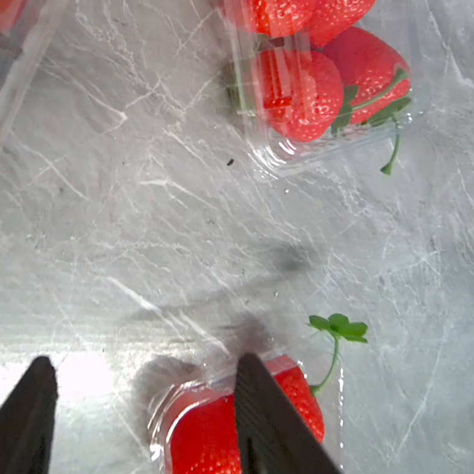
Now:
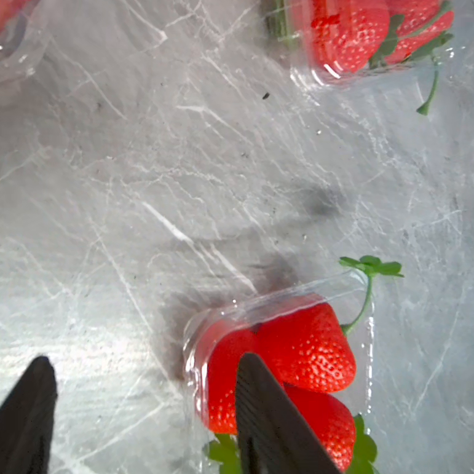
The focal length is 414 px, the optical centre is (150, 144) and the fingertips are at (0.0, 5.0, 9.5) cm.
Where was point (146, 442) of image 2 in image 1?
out of view
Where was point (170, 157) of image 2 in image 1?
[135, 231]
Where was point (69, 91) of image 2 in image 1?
[30, 180]
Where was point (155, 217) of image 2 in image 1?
[121, 291]
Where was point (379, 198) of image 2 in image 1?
[352, 248]
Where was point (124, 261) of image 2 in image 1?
[92, 336]
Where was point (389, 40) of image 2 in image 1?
[343, 114]
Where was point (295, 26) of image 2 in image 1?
[250, 104]
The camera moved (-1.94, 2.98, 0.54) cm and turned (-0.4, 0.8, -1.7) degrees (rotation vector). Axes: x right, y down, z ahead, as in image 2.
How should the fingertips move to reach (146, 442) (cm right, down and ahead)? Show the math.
Same point in image 1: out of view, so can't triangulate
Depth ≈ 18.6 cm
Right of the camera ≈ -0.2 cm
Down from the camera ≈ 12.6 cm
Offset = (right, down, depth) − fingertips = (-0.2, 12.6, 18.6) − (0.0, 5.0, 9.5) = (-0.2, 7.6, 9.1) cm
Between the fingers? no
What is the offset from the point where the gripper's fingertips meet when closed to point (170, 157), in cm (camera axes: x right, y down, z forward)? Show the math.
Same point in image 1: (135, 231)
Lens distortion: small
With the camera's turn undone = (135, 231) rotated by (0.4, -0.8, 1.7) degrees = (127, 227)
Shift in y = 227 − 157 = 70 px
Pixels from centre = 227 − 144 = 83 px
Depth = (focal length × move down − pixels from centre × move ahead) / shift = (414 × 2.98 − 83 × 0.54) / 70 = (1233.72 − 44.82) / 70 = 1188.9 / 70 = 17.0 cm
Right of the camera = (x − centre x) × depth / focal length = (170 − 150) × 17.0 / 414 = 0.8 cm
Down from the camera = (y − centre y) × depth / focal length = (157 − 144) × 17.0 / 414 = 0.5 cm
Offset = (right, down, depth) − fingertips = (0.8, 0.5, 17.0) − (0.0, 5.0, 9.5) = (0.8, -4.5, 7.5) cm
Between the fingers? no
